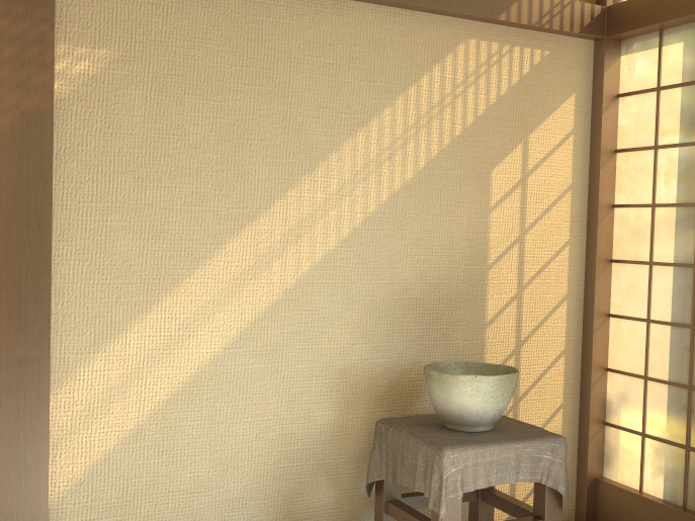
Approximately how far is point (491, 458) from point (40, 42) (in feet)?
6.73

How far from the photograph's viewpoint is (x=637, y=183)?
3.89 m

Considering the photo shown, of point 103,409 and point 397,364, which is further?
point 397,364

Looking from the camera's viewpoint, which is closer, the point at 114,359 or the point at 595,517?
the point at 114,359

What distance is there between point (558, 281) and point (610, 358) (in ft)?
1.42

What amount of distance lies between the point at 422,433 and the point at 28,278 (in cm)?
145

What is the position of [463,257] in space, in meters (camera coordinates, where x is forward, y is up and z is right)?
(3.79, 0.01, 0.50)

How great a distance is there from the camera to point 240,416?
3.41m

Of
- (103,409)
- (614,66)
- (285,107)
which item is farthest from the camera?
(614,66)

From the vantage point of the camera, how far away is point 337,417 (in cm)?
358

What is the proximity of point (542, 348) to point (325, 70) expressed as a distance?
1567mm

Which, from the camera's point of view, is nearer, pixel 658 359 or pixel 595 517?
pixel 658 359

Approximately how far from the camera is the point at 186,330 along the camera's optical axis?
3.31 metres

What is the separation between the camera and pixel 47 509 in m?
3.07

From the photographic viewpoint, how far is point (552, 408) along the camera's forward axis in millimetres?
4026

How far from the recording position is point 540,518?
325cm

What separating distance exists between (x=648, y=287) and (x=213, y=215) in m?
1.88

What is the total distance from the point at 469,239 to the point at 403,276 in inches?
14.0

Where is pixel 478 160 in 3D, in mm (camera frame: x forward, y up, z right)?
(3803, 427, 557)

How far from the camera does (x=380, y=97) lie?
3.60 metres

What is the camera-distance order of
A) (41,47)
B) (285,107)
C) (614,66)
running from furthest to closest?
(614,66)
(285,107)
(41,47)

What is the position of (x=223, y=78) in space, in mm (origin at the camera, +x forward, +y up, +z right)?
(3332, 667, -453)

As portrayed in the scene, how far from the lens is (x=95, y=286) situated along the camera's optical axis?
10.4ft
